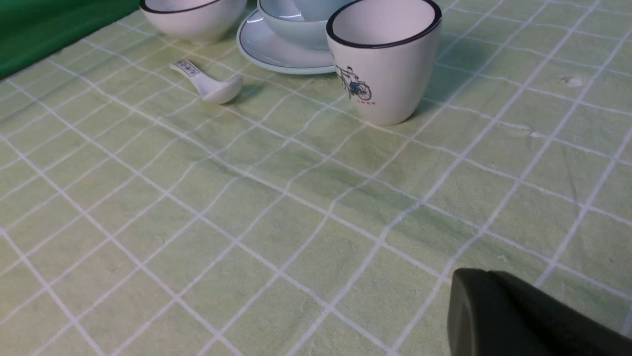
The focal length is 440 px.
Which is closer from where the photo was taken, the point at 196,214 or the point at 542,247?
the point at 542,247

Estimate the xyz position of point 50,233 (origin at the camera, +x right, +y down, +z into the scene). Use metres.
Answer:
(-0.190, 0.036, 0.319)

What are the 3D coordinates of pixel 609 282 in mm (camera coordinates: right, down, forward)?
(149, 50, 228)

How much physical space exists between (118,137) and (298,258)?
0.219 metres

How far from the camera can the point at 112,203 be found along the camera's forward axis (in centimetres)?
33.1

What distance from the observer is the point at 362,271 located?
0.255 metres

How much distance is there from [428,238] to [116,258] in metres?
0.199

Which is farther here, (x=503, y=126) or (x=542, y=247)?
(x=503, y=126)

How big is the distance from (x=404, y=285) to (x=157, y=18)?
35.6 centimetres

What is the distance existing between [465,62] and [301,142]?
0.535 feet

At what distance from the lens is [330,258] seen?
26.4 centimetres

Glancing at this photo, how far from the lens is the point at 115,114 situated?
41.6cm

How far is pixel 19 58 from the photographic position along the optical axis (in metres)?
0.510

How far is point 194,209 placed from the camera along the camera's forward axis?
31.2 cm

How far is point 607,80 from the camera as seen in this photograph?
0.339 meters

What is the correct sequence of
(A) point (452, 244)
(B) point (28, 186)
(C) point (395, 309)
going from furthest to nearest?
1. (B) point (28, 186)
2. (A) point (452, 244)
3. (C) point (395, 309)

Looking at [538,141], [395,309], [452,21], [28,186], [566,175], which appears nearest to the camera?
[395,309]

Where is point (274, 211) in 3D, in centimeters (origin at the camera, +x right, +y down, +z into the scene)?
(-2.9, 1.9, 29.8)

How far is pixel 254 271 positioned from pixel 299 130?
13.2 cm

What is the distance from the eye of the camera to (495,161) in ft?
0.981

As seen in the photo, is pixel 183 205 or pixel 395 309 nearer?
pixel 395 309

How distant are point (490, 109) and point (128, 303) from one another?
283 millimetres

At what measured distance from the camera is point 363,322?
234 mm
